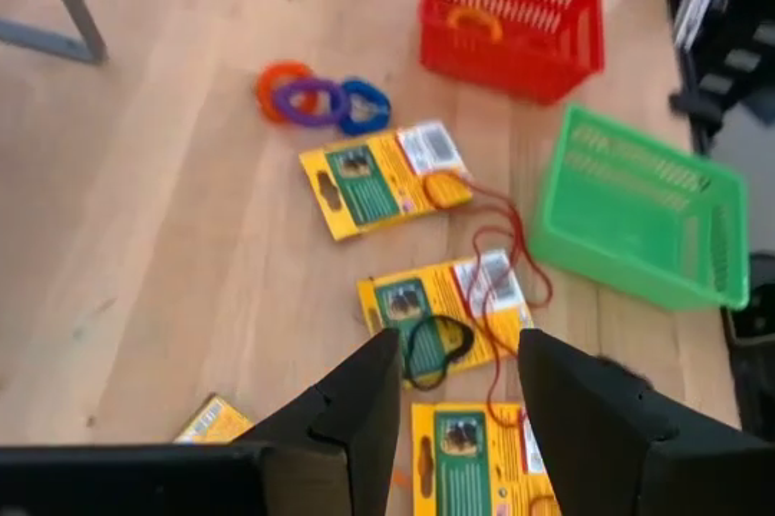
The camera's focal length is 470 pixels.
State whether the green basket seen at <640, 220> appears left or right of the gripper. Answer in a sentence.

For alignment with the green basket seen at <640, 220>, the direction of travel is right.

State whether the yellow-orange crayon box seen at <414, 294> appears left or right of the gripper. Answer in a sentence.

For alignment with the yellow-orange crayon box seen at <414, 294>, the direction of travel is left.

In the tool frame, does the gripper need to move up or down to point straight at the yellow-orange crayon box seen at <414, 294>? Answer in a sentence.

In the gripper's own frame, the vertical direction toward the yellow-orange crayon box seen at <414, 294> is down.

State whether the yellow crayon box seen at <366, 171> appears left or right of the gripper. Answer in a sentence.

For alignment with the yellow crayon box seen at <366, 171>, the direction of travel is left.

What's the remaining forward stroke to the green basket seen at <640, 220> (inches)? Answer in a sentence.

The gripper's remaining advance to be level with the green basket seen at <640, 220> is 10.8 in.

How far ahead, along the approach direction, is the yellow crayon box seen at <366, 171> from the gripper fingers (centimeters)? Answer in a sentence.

Looking down the gripper's axis, the fingertips are behind the yellow crayon box seen at <366, 171> by 23.3 cm.

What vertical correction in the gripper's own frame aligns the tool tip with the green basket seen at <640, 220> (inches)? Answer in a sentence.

In the gripper frame, the vertical correction needed to align with the green basket seen at <640, 220> is 1.6 in down.

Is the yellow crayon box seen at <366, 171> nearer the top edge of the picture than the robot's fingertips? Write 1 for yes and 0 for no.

1.

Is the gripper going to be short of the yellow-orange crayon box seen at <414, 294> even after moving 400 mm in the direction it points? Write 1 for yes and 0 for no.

0

